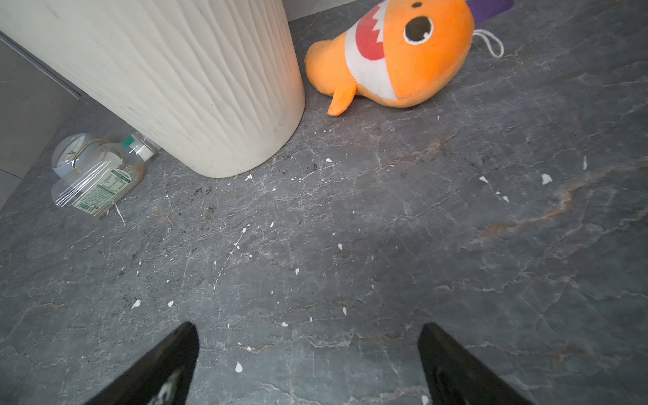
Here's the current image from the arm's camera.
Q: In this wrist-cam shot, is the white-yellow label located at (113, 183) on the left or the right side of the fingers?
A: left
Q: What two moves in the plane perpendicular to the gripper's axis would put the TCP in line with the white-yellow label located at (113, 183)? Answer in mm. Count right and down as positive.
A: [-294, 43]
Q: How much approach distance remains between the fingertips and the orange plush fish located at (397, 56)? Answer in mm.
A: 187
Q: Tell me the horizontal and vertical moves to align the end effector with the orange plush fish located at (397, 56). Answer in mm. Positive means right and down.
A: [86, -107]
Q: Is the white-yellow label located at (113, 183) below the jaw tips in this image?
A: no
